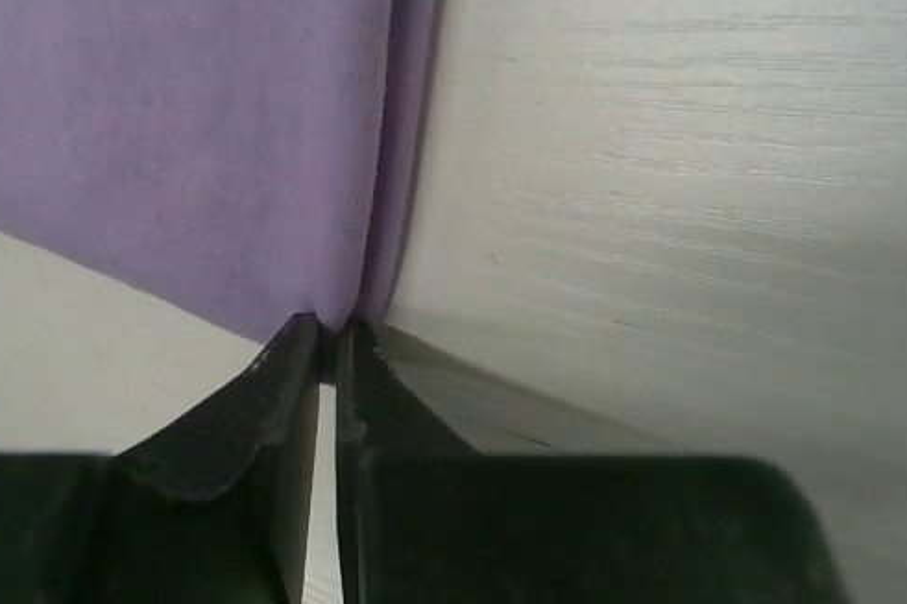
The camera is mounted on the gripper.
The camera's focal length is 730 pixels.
> How far forward, along the gripper's axis, is the cloth at pixel column 133, row 28 from the tips of the jaws, in cm? No need to be exact. Don't use digits.
Seven centimetres
> How far apart sideways are the gripper tips and the cloth at pixel column 133, row 28, and in what direction, in cm? No need to be exact. Don't use digits.
Left: five centimetres
